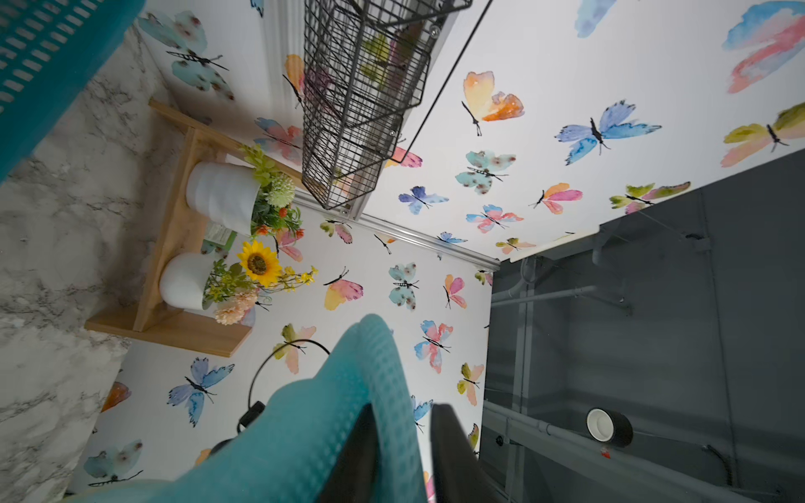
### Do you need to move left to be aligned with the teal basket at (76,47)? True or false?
True

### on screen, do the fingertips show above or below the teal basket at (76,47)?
Below

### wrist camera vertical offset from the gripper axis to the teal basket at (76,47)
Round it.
Up by 5 in

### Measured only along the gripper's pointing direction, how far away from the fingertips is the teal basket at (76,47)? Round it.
Around 9 in

